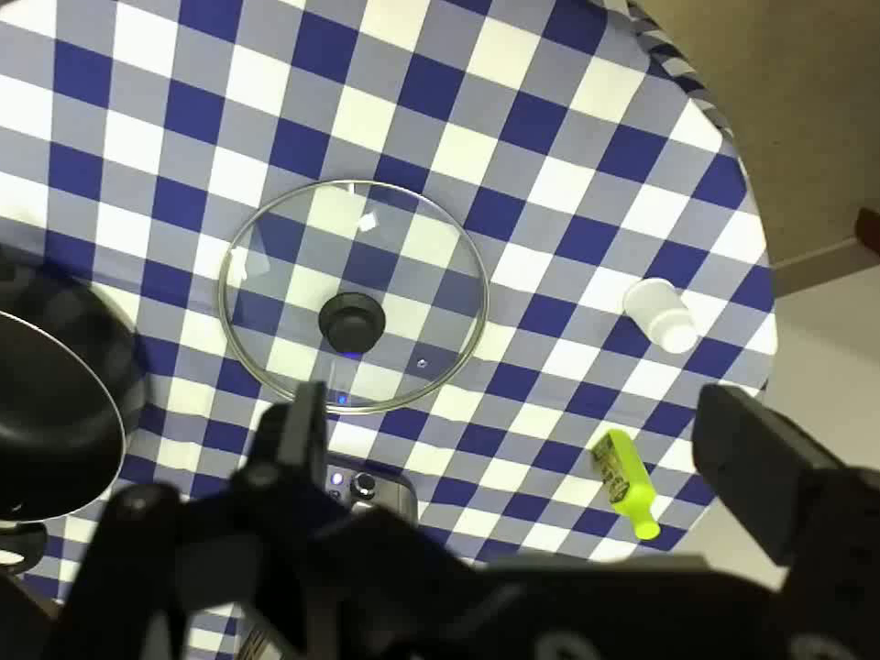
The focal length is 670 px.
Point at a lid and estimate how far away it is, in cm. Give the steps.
Location: (354, 276)
Opposite edges: (226, 254), (480, 335)
Size in the image = sqrt((480 - 226)^2 + (335 - 254)^2) = 267 px
Actual size ≈ 24.6 cm
Depth = focal length * actual size / size in the image = 670 * 24.6 / 267 = 61.7 cm
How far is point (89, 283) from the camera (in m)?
0.62
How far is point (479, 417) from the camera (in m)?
0.69
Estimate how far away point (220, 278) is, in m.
0.61
